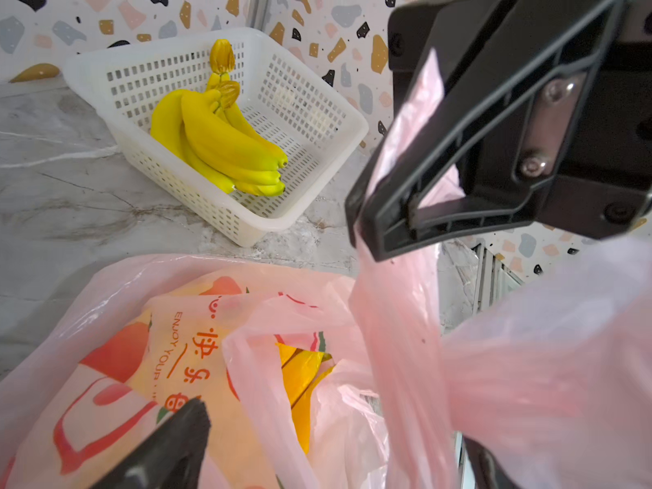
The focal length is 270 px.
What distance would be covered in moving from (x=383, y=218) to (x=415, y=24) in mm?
84

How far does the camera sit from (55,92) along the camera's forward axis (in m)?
0.381

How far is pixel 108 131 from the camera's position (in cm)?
38.1

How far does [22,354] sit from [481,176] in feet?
1.160

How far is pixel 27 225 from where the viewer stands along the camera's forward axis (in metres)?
0.283

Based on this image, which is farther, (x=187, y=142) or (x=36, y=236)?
(x=187, y=142)

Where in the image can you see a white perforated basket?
(244, 233)

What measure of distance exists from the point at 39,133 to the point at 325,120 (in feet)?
1.302

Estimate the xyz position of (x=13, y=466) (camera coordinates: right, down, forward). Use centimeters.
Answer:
(-18.6, 12.4, 16.5)

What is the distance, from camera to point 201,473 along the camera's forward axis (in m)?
0.125

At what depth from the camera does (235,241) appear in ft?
1.196

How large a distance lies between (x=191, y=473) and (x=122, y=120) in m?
0.301

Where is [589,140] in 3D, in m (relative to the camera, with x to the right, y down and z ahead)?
(0.088, -0.032, 0.089)

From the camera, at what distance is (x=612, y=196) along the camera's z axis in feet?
0.284

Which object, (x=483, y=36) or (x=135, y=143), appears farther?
(x=135, y=143)

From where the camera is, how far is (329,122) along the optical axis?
20.70 inches

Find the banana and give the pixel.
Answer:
(302,373)

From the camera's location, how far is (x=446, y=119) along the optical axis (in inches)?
2.69
